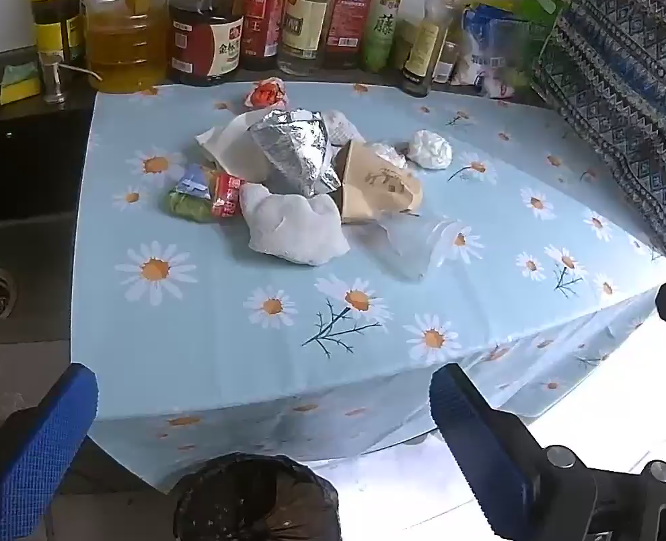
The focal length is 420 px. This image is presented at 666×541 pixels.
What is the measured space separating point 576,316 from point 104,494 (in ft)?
3.594

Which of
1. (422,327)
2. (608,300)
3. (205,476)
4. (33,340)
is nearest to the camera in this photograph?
(33,340)

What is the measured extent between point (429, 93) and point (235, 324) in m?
0.519

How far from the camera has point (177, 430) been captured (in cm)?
31.6

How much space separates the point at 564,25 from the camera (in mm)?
684

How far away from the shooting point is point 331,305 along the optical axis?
1.155ft

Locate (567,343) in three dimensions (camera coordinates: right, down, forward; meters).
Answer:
(0.337, 0.104, 0.519)

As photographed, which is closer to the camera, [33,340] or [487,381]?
[33,340]

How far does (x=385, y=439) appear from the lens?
0.654 m

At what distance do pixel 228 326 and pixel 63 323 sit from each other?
135mm

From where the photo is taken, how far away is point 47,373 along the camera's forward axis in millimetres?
251

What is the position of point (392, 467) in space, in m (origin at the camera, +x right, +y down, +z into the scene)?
(0.194, 0.585, 1.136)

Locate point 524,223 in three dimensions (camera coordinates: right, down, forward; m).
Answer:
(0.248, -0.057, 0.493)

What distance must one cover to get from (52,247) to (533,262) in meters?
0.650

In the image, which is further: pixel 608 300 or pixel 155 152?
pixel 608 300

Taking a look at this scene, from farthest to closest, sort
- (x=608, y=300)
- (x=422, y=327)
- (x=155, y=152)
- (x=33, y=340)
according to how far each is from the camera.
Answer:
(x=608, y=300), (x=155, y=152), (x=422, y=327), (x=33, y=340)

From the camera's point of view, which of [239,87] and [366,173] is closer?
[366,173]

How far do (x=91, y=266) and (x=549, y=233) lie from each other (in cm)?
52.9

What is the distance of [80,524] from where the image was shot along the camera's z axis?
2.549 feet

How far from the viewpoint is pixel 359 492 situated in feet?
3.517

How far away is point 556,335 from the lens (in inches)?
17.53

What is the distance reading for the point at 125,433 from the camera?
0.931ft

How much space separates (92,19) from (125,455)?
498 mm
